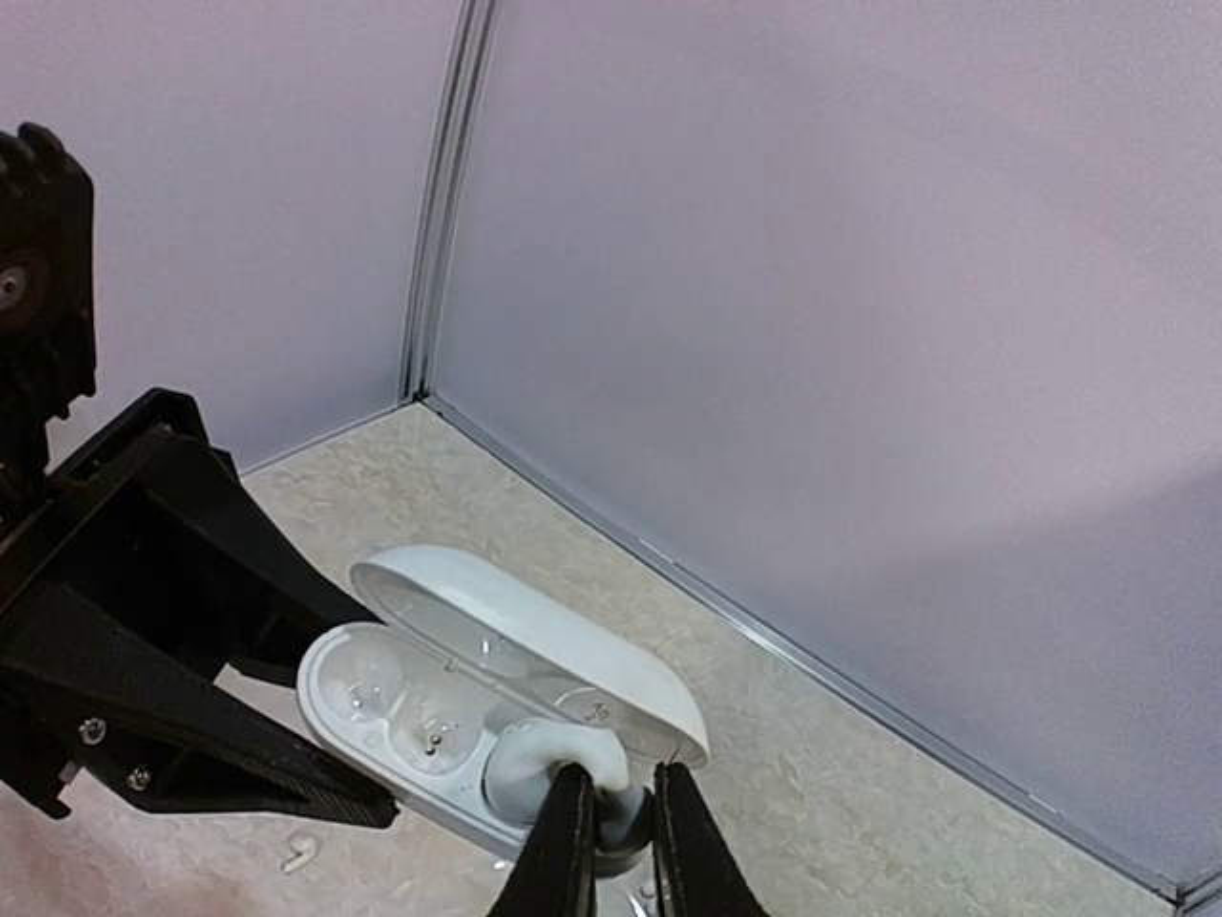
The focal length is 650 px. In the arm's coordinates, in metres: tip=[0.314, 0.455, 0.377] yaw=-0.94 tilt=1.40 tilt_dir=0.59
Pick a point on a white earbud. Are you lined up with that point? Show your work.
White earbud: at (554, 757)
Going straight down, the gripper lands at: (621, 791)
Gap right in the image ≈ -0.012 m
Gap up in the image ≈ 0.001 m
Image right, in the arm's axes = (cos(yaw), sin(yaw)) = (cos(-0.94), sin(-0.94)) = (0.590, -0.808)
Image up, in the arm's axes = (-sin(yaw), cos(yaw)) = (0.808, 0.590)
Move = gap right × image right + gap up × image up = -0.012 × (0.590, -0.808) + 0.001 × (0.808, 0.590) = (-0.006, 0.010) m
Target = tip + move = (0.314, 0.455) + (-0.006, 0.010) = (0.308, 0.465) m
Distance to move = √((-0.006)² + 0.010²) = 0.012 m
Lined up (within 0.02 m)? 0.012 < 0.02, so yes
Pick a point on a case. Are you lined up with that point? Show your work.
Case: at (411, 707)
Going straight down, the gripper lands at: (621, 791)
Gap right in the image ≈ -0.034 m
Gap up in the image ≈ 0.009 m
Image right, in the arm's axes = (cos(yaw), sin(yaw)) = (cos(-0.94), sin(-0.94)) = (0.590, -0.808)
Image up, in the arm's axes = (-sin(yaw), cos(yaw)) = (0.808, 0.590)
Move = gap right × image right + gap up × image up = -0.034 × (0.590, -0.808) + 0.009 × (0.808, 0.590) = (-0.013, 0.033) m
Target = tip + move = (0.314, 0.455) + (-0.013, 0.033) = (0.301, 0.488) m
Distance to move = √((-0.013)² + 0.033²) = 0.035 m
Lined up (within 0.02 m)? 0.035 ≥ 0.02, so no
